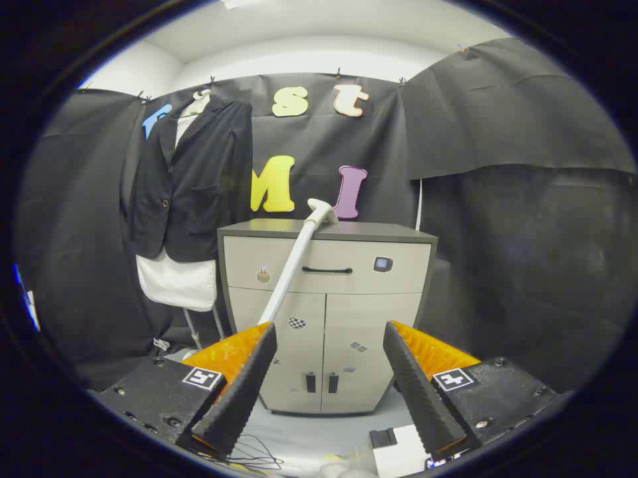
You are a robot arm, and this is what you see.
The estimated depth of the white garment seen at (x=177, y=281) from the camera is 572 mm.
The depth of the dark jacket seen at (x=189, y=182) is 531 mm.
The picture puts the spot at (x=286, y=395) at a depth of 608 mm.
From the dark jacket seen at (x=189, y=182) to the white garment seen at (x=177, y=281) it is 357 mm.
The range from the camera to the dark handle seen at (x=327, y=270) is 509 mm.
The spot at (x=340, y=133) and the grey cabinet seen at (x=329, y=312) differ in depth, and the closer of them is the grey cabinet seen at (x=329, y=312).
